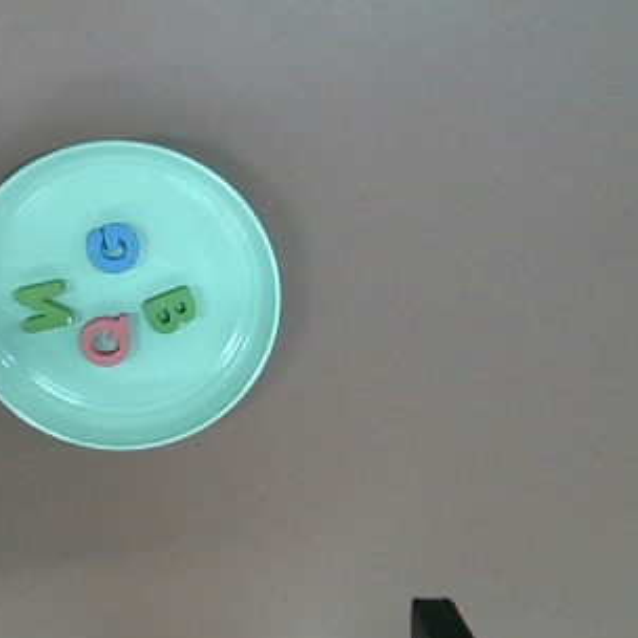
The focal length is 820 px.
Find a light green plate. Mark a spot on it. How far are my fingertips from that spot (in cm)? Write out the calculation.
Where the fingertips would meet: at (171, 616), depth: about 16.4 cm
Light green plate: at (204, 242), depth: about 51.3 cm
Forward = object depth - fingertip depth = 51.3 - 16.4 = 34.9 cm
Right of the fingertips: about -0.2 cm
Down from the fingertips: about -10.9 cm
Straight-line distance = sqrt(forward^2 + right^2 + down^2) = sqrt(34.9^2 + (-0.2)^2 + (-10.9)^2) = 36.6 cm
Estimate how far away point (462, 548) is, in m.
0.602
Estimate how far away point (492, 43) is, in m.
0.488
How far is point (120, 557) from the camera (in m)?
0.590
